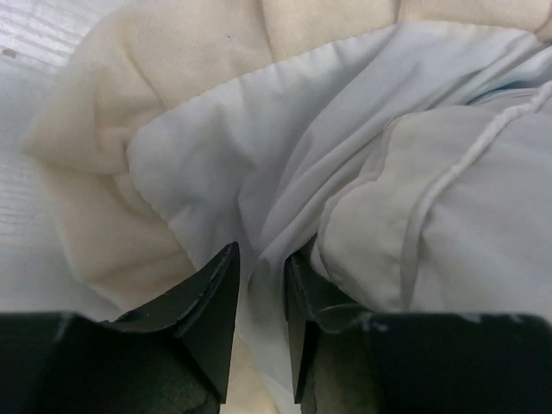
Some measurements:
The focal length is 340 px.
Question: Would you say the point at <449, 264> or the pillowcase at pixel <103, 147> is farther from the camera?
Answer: The pillowcase at pixel <103, 147>.

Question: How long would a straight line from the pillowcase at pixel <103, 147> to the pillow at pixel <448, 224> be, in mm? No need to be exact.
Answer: About 131 mm.

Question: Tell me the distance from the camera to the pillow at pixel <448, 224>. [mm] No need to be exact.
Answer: About 118 mm.

